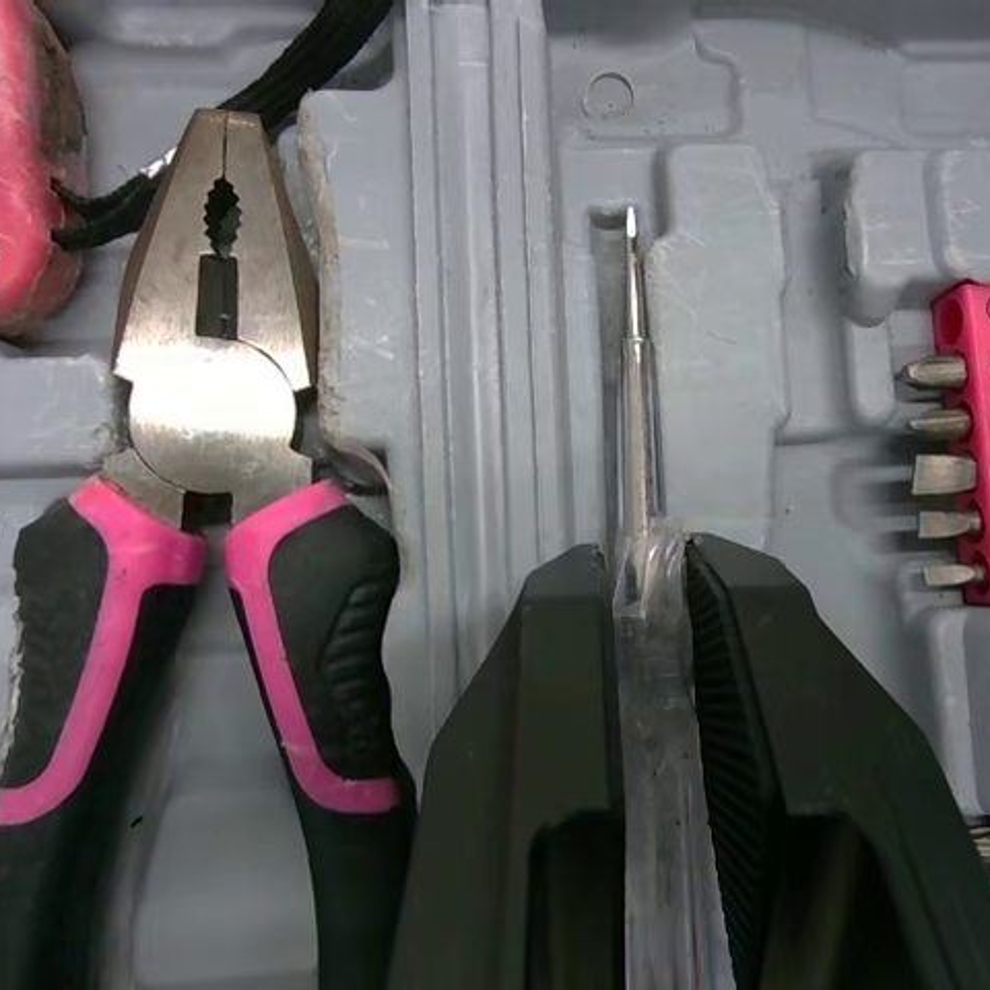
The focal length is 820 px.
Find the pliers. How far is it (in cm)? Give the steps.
Location: (213, 366)
Edge pixels: (19, 539), (392, 594)
Size in pixels = sqrt((392 - 19)^2 + (594 - 539)^2) = 377 px
True size ≈ 5.0 cm
Depth = focal length * true size / size in pixels = 820 * 5.0 / 377 = 10.9 cm
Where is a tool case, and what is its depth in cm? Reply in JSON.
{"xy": [828, 163], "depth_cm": 12.9}
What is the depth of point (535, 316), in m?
0.114
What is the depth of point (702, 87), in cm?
13.1
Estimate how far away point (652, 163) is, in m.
0.122
